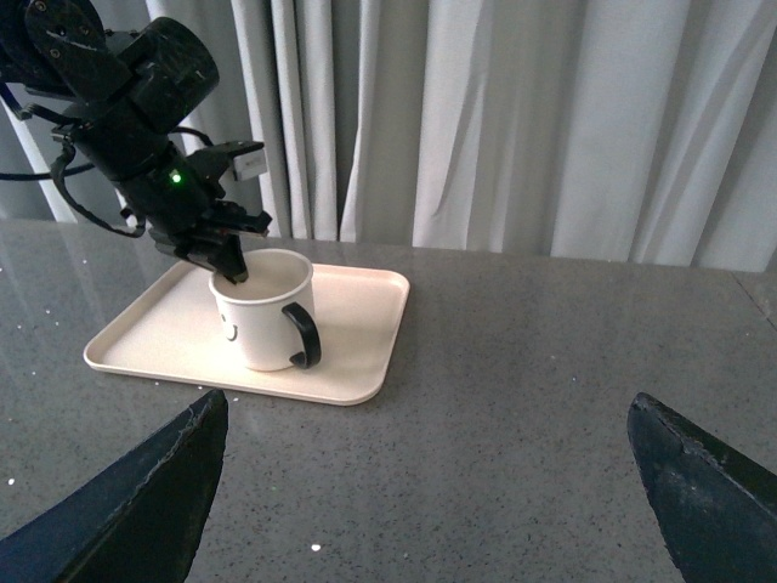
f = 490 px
### Suppose a robot must pull the mug, not push it, so it lines up with the image centre. Which side of the mug should the gripper hold, left or right?
right

### Which side of the image centre has room free of the mug, left or right?
right

